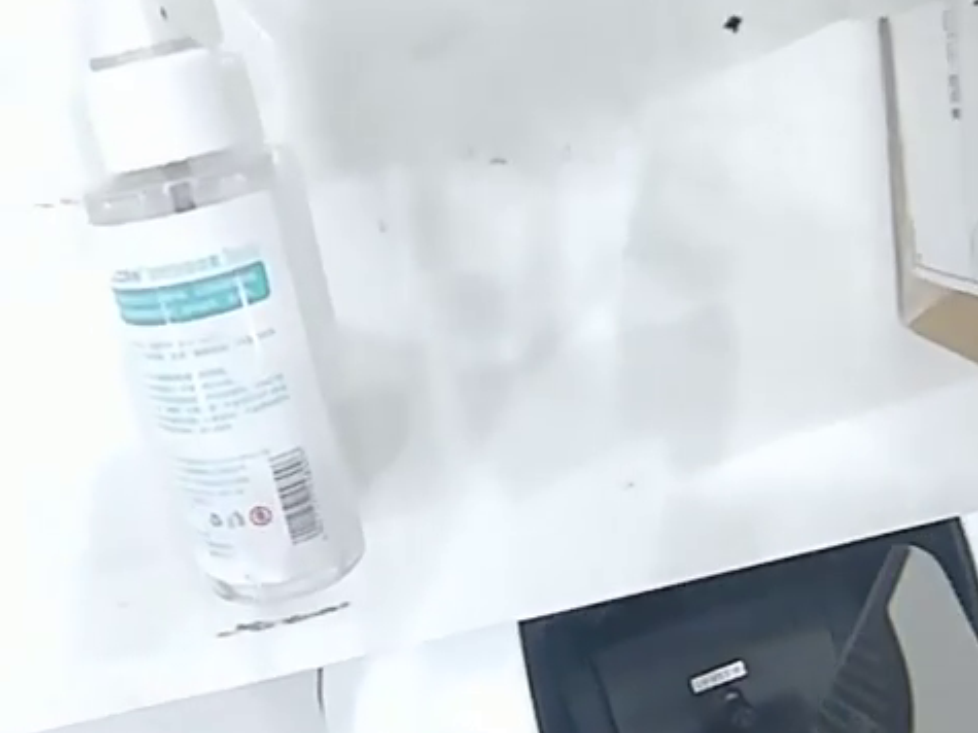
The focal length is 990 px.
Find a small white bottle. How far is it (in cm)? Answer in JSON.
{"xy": [206, 276], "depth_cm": 19.1}
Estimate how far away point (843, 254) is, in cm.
23.8
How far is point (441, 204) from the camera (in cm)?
22.5
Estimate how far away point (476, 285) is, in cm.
23.4
